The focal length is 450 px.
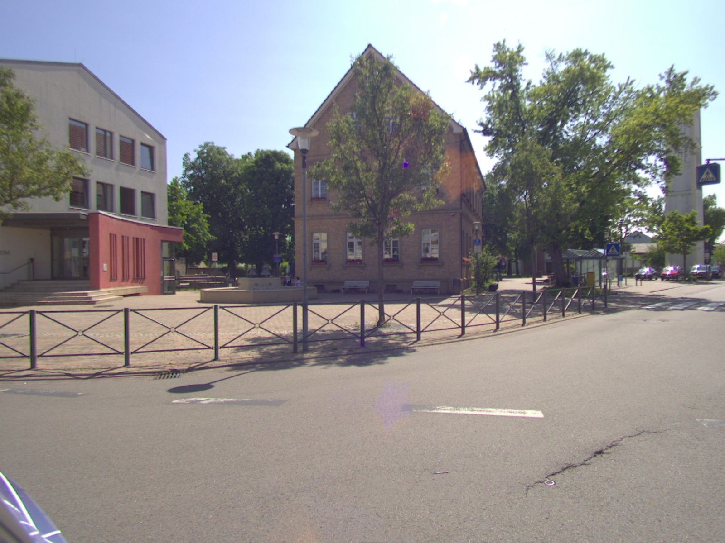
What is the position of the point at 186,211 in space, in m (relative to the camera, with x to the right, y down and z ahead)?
(-14.78, -4.87, 38.25)

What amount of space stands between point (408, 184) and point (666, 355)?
7196 mm

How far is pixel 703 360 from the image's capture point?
781 cm

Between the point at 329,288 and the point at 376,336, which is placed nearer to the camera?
the point at 376,336

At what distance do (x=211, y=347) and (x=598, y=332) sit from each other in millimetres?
9631

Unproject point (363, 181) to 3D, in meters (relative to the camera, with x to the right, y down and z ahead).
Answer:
(0.05, -2.78, 14.27)

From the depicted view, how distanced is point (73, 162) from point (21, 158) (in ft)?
3.65

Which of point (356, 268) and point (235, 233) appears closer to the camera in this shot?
point (356, 268)

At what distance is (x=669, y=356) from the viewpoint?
8092 millimetres

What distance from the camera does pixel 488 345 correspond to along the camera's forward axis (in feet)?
32.2

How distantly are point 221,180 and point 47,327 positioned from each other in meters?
36.9

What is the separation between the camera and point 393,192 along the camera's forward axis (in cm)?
1283

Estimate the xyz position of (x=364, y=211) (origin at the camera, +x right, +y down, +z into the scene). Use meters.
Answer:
(0.06, -1.83, 14.29)

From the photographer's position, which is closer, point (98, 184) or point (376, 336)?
point (376, 336)

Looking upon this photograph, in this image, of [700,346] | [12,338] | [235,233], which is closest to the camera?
[700,346]

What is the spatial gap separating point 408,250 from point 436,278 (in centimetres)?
244

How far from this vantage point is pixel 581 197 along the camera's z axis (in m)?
28.1

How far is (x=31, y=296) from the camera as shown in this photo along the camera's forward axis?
20835mm

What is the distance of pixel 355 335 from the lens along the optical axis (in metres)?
11.5

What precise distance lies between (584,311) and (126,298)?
2320cm

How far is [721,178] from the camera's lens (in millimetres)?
18691

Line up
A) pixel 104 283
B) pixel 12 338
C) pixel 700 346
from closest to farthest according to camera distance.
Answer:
pixel 700 346 < pixel 12 338 < pixel 104 283

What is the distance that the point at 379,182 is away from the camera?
505 inches
